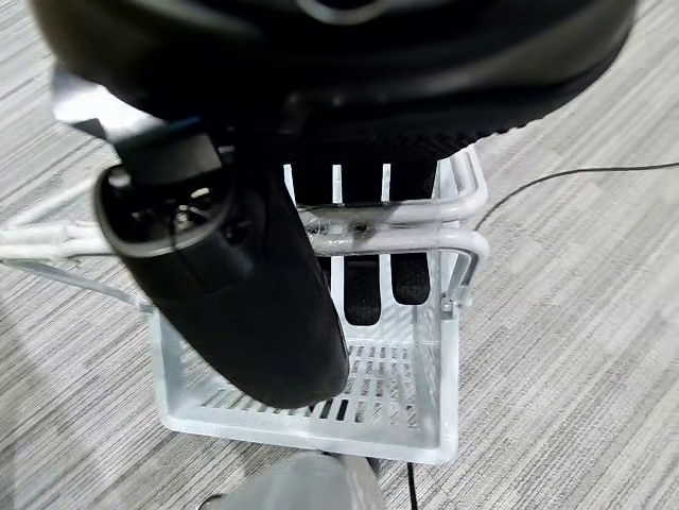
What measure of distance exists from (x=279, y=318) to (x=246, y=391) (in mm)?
28

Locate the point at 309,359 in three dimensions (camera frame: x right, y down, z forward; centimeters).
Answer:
(-0.8, 2.5, 8.4)

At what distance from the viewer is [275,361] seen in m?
0.08

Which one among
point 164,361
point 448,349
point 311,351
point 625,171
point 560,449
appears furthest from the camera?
point 625,171

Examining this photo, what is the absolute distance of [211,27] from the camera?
41 millimetres

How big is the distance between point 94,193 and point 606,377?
78.4cm

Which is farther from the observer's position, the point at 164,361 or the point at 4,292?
the point at 4,292

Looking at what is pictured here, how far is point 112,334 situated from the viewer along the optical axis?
0.66 metres

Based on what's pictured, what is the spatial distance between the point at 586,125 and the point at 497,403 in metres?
0.68

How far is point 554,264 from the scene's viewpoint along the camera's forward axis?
659 millimetres

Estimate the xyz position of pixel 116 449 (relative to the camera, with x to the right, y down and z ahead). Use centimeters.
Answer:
(-41.8, 34.5, 59.7)

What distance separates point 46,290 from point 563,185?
1160mm

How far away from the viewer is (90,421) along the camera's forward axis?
61.4 cm

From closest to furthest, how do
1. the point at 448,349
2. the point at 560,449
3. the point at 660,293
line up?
the point at 448,349 → the point at 560,449 → the point at 660,293

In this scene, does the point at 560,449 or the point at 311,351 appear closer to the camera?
the point at 311,351

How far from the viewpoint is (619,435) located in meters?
0.55

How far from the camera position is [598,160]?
0.73 meters

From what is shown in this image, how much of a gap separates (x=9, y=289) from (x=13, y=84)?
635 mm

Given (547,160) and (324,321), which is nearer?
(324,321)

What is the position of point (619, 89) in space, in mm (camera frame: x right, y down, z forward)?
(691, -434, 788)

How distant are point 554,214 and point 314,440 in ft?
2.27

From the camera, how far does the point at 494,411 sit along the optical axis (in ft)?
1.90

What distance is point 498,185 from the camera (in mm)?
722
